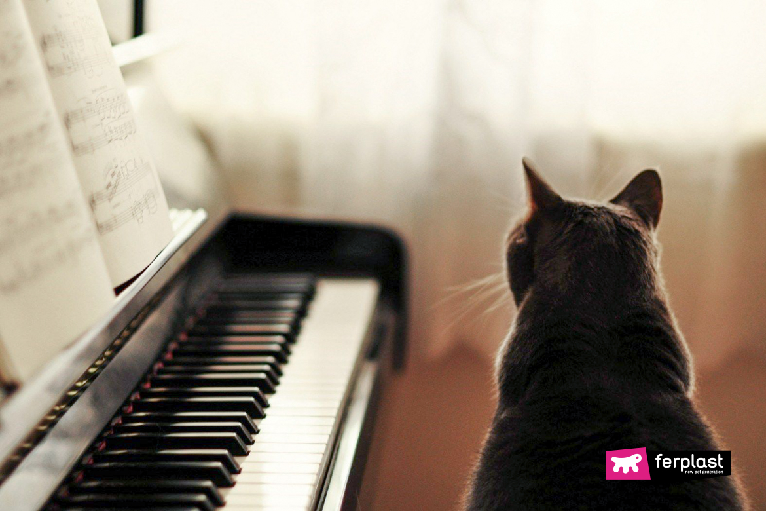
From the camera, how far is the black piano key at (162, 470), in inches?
The camera is 23.6 in from the black piano key at (162, 470).
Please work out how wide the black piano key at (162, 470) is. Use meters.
Around 0.009 m across.
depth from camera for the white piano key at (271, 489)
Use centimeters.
It's about 60.3 cm away.
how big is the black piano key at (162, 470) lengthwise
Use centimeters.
Somewhere around 8.3 cm.
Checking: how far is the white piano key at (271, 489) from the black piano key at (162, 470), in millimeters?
Best guess: 62 mm.
